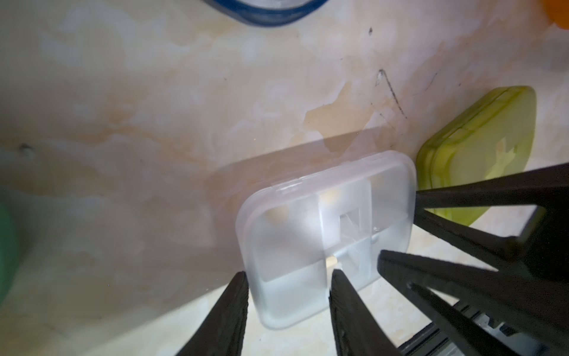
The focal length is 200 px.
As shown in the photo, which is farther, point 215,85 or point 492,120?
point 492,120

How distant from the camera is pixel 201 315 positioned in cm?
9.8

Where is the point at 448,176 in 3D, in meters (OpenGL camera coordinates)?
(0.099, -0.002, -0.121)

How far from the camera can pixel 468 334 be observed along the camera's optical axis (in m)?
0.08

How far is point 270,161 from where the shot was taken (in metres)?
0.09

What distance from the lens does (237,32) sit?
74mm

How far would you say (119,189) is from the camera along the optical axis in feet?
0.23

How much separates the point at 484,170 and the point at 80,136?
0.21 metres

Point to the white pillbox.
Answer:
(324, 215)

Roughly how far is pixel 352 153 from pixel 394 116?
0.03 meters

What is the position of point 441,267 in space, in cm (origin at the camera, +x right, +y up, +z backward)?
(6.4, -3.6, -8.1)

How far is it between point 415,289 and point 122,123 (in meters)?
0.14

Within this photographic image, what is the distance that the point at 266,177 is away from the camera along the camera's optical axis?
3.66 inches

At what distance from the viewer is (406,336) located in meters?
0.20

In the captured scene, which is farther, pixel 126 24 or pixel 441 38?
pixel 441 38

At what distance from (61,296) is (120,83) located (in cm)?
7.6

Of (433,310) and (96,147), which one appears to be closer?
(96,147)

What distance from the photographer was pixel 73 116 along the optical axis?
6.2 cm
